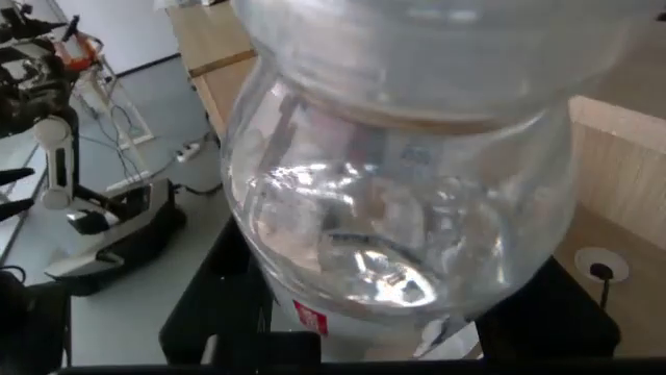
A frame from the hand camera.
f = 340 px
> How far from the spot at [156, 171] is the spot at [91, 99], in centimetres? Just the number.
59.5
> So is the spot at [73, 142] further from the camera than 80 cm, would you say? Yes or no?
Yes.
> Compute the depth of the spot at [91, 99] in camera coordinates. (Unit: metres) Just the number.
2.165
